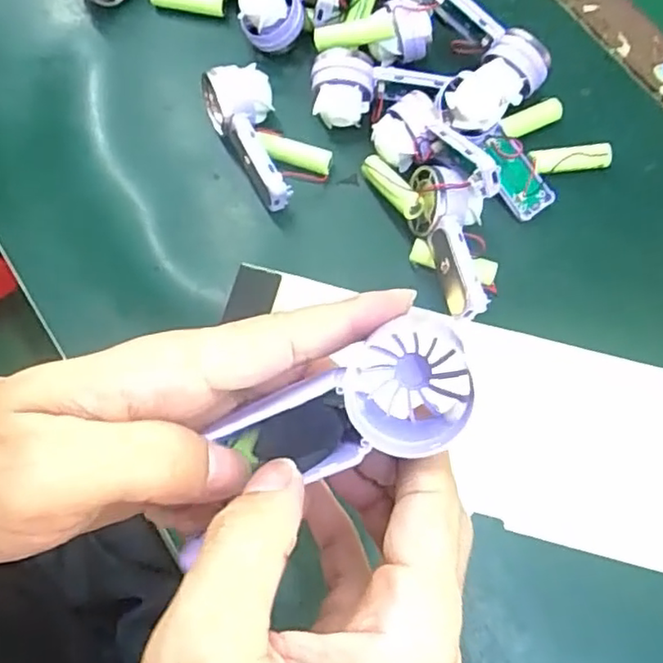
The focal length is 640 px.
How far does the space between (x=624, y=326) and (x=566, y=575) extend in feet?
0.466

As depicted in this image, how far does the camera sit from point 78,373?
0.617 ft

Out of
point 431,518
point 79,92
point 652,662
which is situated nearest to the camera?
point 431,518

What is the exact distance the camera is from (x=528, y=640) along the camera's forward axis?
1.056 feet

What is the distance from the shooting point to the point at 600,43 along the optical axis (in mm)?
437

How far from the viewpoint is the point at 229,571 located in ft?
0.537

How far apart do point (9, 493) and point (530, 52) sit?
370 mm

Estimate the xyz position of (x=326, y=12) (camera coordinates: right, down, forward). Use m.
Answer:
(-0.003, -0.198, 0.400)

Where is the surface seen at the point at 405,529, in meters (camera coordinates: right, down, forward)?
(0.021, 0.056, 0.183)

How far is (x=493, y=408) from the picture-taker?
36.1cm

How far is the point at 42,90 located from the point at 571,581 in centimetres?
43.9

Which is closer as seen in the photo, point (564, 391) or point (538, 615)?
point (538, 615)

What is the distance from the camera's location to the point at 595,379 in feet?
1.190

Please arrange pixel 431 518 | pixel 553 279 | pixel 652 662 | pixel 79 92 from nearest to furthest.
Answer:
pixel 431 518 → pixel 652 662 → pixel 553 279 → pixel 79 92

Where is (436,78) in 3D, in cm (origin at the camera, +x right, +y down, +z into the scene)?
(6.4, -15.5, 39.5)

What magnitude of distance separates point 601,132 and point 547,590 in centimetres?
28.0

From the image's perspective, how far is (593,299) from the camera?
1.238 ft

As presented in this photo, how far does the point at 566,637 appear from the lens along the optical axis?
322 mm

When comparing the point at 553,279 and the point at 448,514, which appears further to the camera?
the point at 553,279

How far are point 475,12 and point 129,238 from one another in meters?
0.253

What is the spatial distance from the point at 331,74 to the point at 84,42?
18.6cm

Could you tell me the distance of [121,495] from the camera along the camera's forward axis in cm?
17.5
